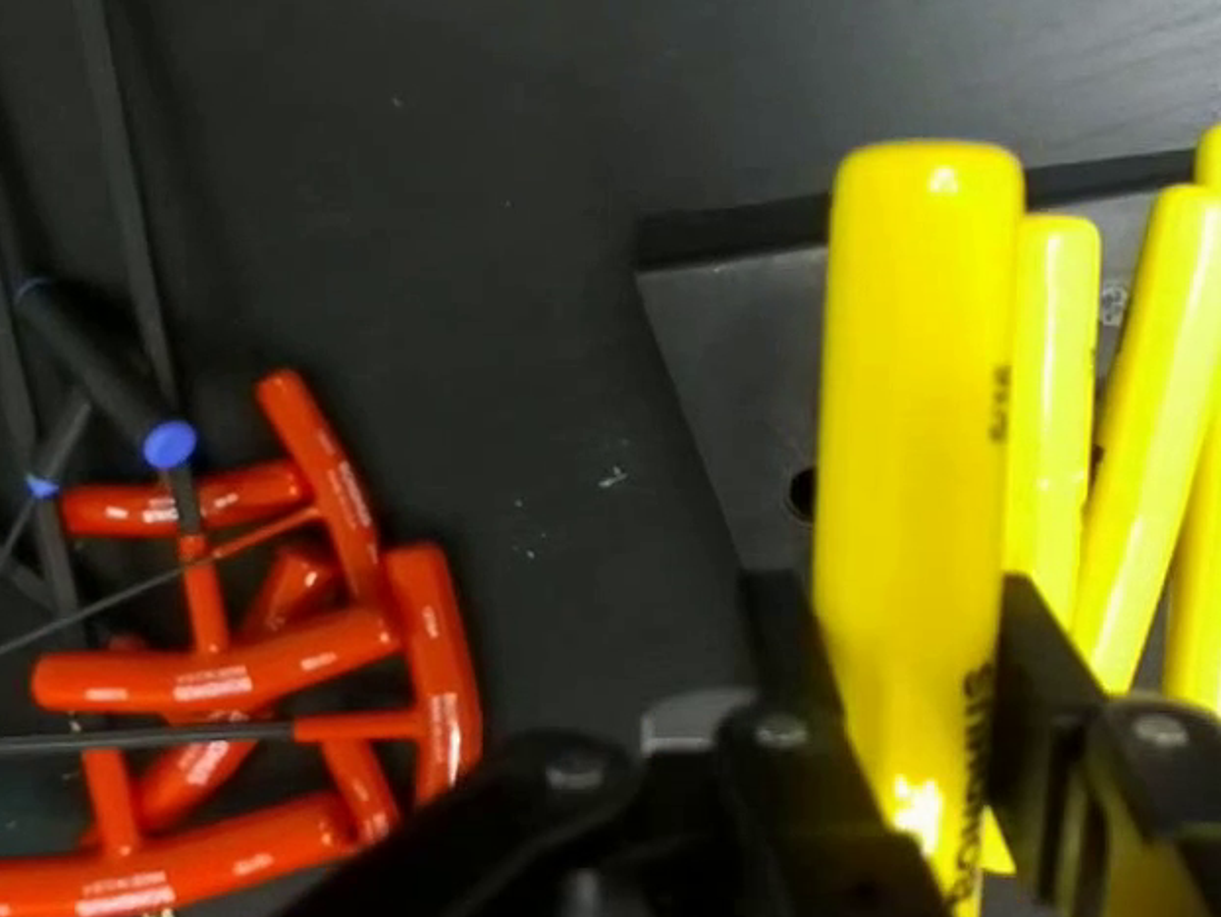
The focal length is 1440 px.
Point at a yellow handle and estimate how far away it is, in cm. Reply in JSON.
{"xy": [927, 195], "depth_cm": 14.2}
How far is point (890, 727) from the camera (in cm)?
15.1
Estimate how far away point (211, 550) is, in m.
0.39
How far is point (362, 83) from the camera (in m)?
0.39
